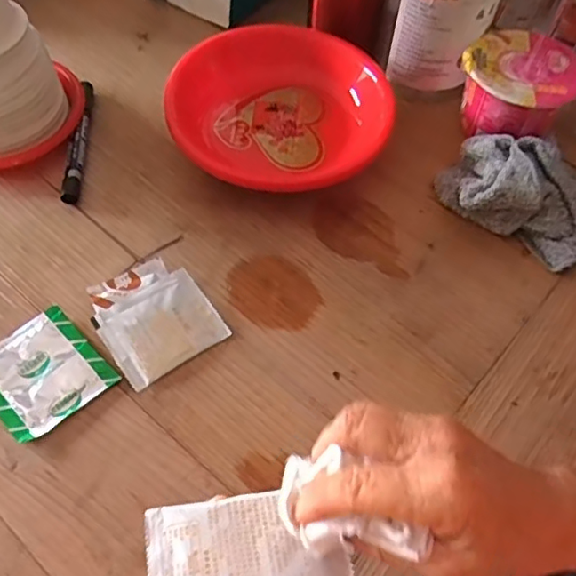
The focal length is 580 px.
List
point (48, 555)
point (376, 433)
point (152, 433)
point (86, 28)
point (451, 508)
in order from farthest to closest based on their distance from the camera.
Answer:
1. point (86, 28)
2. point (152, 433)
3. point (48, 555)
4. point (376, 433)
5. point (451, 508)

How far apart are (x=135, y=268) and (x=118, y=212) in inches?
2.53

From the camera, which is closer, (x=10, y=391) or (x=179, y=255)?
(x=10, y=391)

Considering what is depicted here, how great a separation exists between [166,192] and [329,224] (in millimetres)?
141

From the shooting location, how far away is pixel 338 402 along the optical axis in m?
0.40

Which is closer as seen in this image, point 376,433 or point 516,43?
point 376,433

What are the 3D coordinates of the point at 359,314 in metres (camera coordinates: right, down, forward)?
(0.054, 0.020, 0.438)

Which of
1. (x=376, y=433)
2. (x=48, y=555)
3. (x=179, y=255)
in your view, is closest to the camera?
(x=376, y=433)

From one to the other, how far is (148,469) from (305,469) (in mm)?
135

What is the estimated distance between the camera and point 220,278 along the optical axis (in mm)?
449

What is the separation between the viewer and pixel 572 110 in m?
0.55

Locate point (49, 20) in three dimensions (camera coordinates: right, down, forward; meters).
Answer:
(-0.249, -0.279, 0.604)

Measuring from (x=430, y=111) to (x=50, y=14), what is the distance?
16.05 inches

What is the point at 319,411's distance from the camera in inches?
15.67

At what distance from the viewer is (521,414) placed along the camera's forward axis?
401 mm

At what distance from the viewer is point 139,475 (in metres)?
0.37

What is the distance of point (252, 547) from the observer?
0.921 ft

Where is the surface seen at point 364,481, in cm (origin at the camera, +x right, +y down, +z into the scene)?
(3.4, 8.6, 25.8)

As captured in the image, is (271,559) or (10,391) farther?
(10,391)

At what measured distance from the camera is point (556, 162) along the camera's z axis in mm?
474

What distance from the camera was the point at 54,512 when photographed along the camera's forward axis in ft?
1.18

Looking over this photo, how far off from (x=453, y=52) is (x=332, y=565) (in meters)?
0.43

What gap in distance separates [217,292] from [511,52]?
327 mm
